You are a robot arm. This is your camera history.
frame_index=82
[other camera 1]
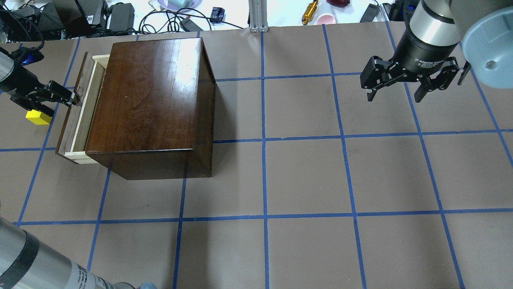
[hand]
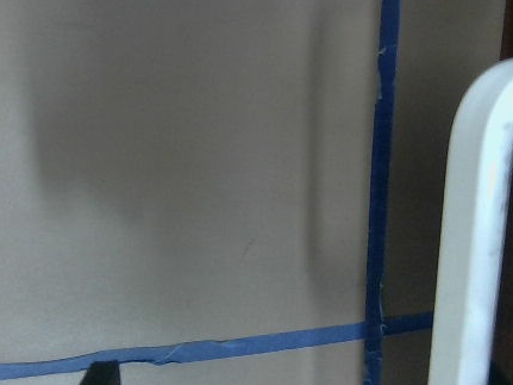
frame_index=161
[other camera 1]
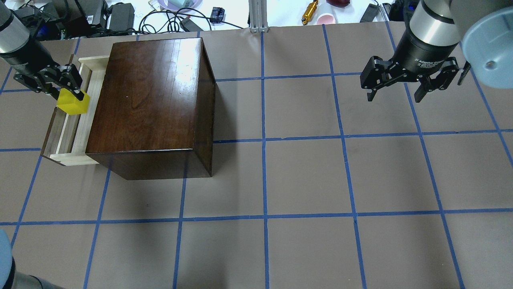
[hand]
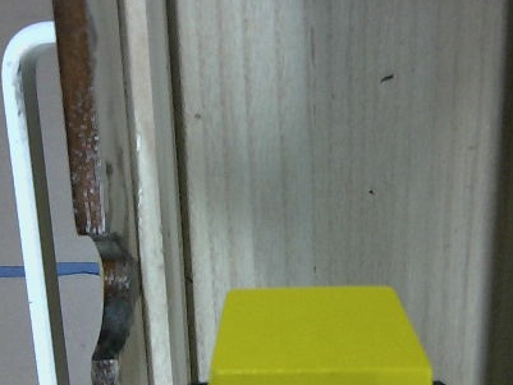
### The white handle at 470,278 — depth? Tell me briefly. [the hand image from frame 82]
About 16.0 cm.

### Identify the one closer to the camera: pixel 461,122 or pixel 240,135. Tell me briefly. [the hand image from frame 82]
It's pixel 461,122.

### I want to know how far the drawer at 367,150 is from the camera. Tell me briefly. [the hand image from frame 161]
Maybe 23.8 cm.

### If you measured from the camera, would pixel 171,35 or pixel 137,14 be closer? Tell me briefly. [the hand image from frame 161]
Pixel 137,14 is nearer the lens.

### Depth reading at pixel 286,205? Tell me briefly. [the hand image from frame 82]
Somewhere near 27.2 cm.

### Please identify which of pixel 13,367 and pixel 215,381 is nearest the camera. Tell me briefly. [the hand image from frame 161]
Closer: pixel 215,381

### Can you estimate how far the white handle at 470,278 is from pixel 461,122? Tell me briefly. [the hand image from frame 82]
It's about 4.7 cm.

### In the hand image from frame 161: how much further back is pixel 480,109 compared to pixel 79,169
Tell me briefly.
Roughly 6.3 cm.

